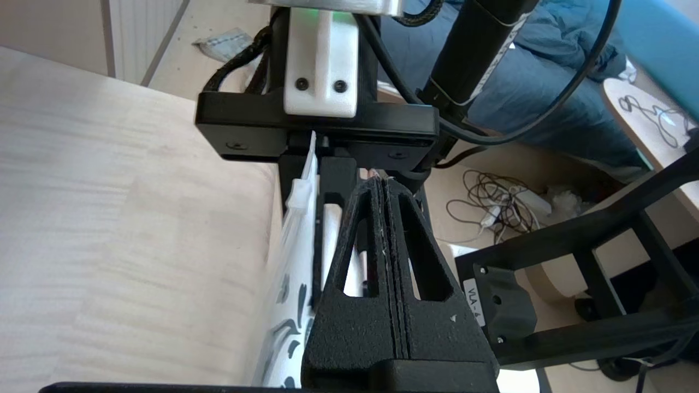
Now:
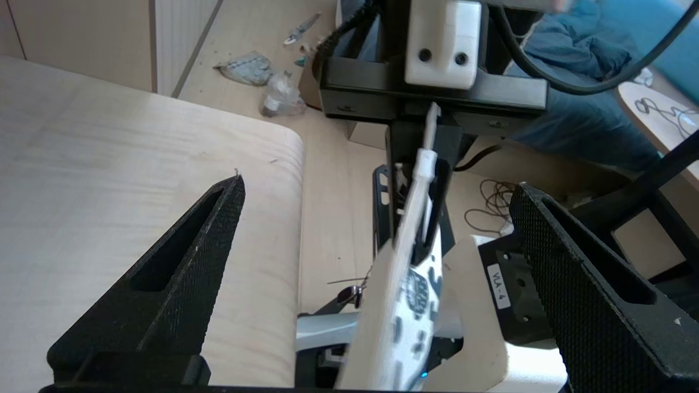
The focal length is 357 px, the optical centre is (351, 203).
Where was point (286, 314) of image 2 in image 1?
[248, 327]
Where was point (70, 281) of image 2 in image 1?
out of view
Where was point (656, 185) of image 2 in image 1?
[642, 205]
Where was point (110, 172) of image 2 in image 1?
[52, 167]
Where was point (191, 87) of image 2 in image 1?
[168, 63]
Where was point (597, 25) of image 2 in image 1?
[586, 18]
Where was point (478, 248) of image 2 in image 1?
[455, 260]
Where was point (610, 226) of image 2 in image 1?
[592, 243]
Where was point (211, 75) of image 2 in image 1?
[189, 51]
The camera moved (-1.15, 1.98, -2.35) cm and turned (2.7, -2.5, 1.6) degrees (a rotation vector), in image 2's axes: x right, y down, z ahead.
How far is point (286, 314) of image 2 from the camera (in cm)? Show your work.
Match in image 1: (248, 327)
Lens distortion: small
Without the rotation = (248, 327) rotated by (-2.7, 2.5, -1.6) degrees = (267, 347)
Parallax in y = 347 - 314 = 33 px
Pixels from centre = 347 - 203 = 144 px
Depth = (focal length * move down - pixels from centre * move ahead) / parallax = (357 * 1.98 - 144 * (-2.35)) / 33 = (706.86 - (-338.4)) / 33 = 1045.26 / 33 = 31.7 cm
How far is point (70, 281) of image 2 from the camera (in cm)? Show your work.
Match in image 1: out of view, so can't triangulate
Depth: about 26.3 cm
